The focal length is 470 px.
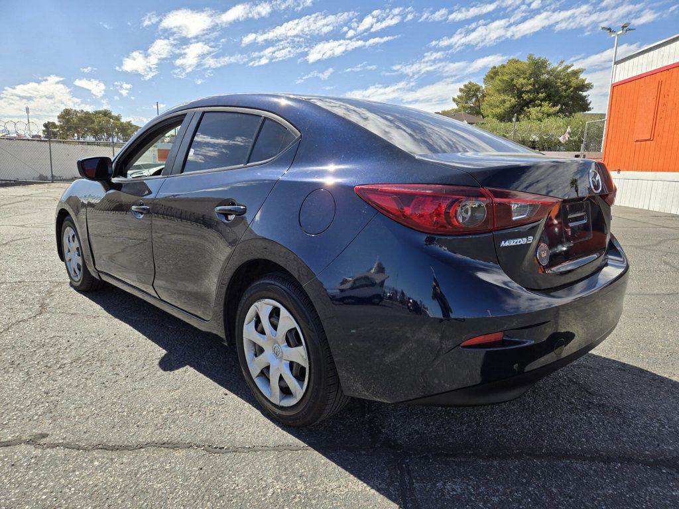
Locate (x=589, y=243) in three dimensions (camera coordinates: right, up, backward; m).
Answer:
(1.14, 0.05, -2.11)

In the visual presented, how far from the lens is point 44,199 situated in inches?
488

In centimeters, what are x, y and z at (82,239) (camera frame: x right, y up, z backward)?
(-215, 12, -389)

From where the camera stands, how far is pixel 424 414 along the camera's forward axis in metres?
2.37

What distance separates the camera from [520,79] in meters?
48.3

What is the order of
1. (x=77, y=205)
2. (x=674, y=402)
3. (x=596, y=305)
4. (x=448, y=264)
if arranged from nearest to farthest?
(x=448, y=264) < (x=596, y=305) < (x=674, y=402) < (x=77, y=205)

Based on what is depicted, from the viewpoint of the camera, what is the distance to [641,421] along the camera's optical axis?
7.51 ft

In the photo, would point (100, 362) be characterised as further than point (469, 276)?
Yes

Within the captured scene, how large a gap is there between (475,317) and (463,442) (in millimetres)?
830

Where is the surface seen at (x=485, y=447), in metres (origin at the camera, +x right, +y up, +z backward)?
(0.66, -0.87, -2.09)

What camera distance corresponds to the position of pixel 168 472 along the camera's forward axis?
1913 mm

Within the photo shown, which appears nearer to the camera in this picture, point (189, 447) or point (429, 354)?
point (429, 354)

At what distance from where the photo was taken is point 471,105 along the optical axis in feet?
231

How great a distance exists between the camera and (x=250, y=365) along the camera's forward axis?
2.33 metres

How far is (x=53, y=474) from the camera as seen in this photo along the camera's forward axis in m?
1.89

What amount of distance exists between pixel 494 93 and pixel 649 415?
179 ft

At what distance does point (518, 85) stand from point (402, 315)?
53314 mm

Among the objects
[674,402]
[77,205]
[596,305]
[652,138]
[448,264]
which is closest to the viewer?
[448,264]

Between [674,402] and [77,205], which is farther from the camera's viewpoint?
[77,205]

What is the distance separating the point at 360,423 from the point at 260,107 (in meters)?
1.72

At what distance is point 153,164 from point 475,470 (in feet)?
11.0

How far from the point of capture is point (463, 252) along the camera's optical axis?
5.43 ft

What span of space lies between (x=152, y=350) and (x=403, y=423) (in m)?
1.76
